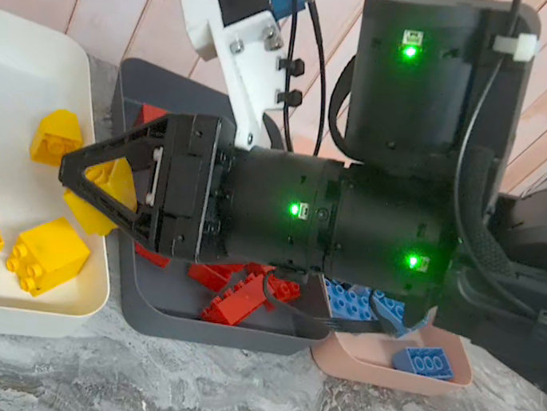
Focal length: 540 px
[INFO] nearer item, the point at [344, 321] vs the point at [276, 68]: point at [276, 68]
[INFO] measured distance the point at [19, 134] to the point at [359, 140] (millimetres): 313
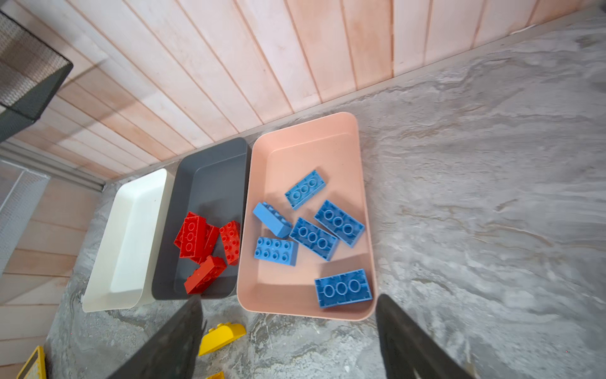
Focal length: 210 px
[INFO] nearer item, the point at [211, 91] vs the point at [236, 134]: point at [211, 91]
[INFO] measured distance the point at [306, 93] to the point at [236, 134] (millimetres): 200
